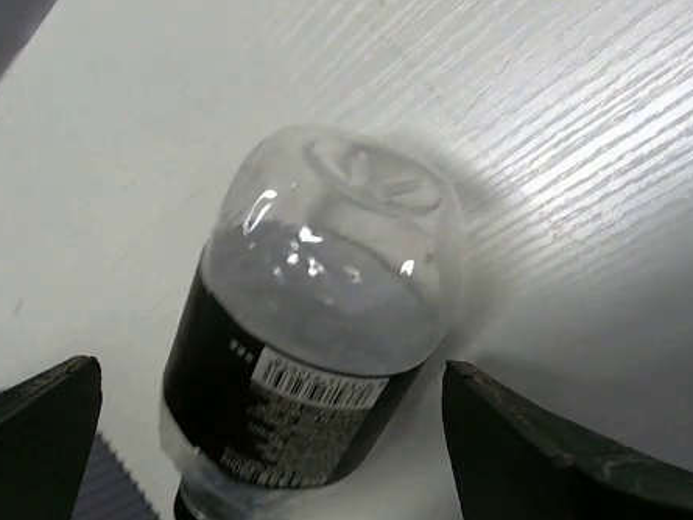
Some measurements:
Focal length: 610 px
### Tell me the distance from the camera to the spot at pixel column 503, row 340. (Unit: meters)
0.170

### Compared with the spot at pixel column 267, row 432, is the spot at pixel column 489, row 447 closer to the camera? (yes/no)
Yes.

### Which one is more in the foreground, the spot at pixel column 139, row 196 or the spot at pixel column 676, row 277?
spot at pixel column 676, row 277

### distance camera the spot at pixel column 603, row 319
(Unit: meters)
0.159

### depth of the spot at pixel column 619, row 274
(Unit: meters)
0.157

